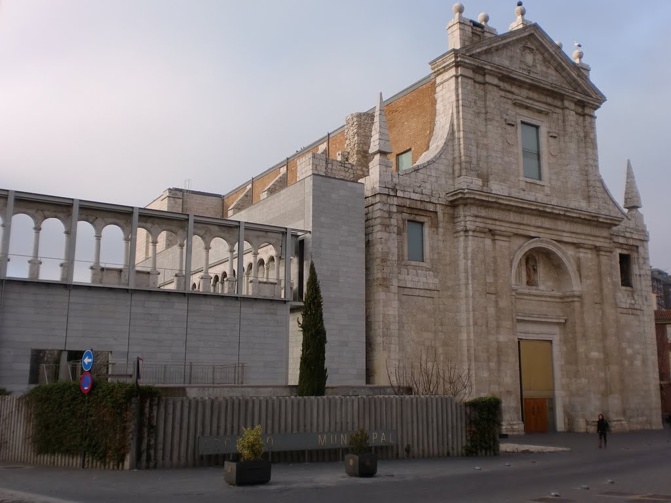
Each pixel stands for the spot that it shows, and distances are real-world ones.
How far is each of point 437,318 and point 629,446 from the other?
8639 millimetres

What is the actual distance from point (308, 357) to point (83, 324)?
24.9 ft

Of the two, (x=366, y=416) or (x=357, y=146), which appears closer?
(x=366, y=416)

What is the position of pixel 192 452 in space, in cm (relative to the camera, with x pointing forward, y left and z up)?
(1681, 339, -475)

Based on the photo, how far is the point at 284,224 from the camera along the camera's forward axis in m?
29.9

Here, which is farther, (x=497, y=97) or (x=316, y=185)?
(x=497, y=97)

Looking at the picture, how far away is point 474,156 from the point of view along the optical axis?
31953 millimetres

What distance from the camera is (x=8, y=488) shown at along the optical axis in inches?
516

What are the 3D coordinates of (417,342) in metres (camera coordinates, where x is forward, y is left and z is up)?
(28.86, -3.34, -3.71)

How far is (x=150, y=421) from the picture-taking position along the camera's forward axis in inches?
640

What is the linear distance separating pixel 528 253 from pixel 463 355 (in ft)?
22.5

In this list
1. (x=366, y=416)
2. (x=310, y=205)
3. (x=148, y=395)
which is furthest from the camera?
(x=310, y=205)

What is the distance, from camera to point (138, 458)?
16.1 meters

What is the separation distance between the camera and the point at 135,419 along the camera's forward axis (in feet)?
52.5

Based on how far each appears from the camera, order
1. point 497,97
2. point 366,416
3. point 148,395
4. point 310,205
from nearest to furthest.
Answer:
point 148,395, point 366,416, point 310,205, point 497,97

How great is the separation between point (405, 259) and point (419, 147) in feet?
22.2

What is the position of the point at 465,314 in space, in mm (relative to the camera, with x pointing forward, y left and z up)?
(29797, -5452, -2650)

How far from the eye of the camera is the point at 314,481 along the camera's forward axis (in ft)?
49.0

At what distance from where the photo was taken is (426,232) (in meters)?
30.4

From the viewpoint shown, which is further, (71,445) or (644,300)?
(644,300)

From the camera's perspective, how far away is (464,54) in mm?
32031

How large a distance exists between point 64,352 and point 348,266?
11.1m

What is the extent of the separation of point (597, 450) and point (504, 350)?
6790mm
